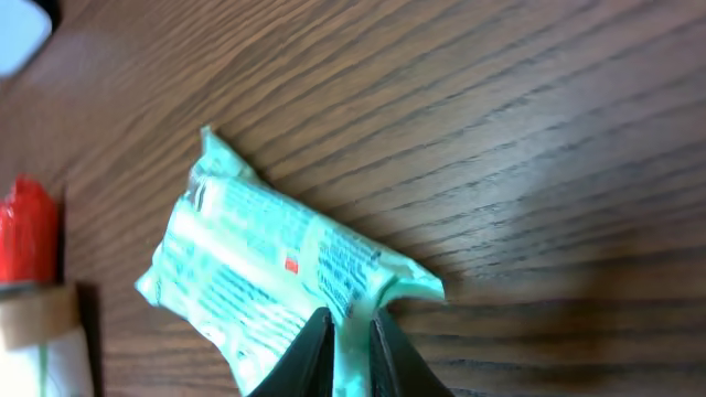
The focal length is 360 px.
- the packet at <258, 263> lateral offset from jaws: 3.5 cm left
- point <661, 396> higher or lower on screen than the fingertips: lower
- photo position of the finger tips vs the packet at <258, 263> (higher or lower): lower
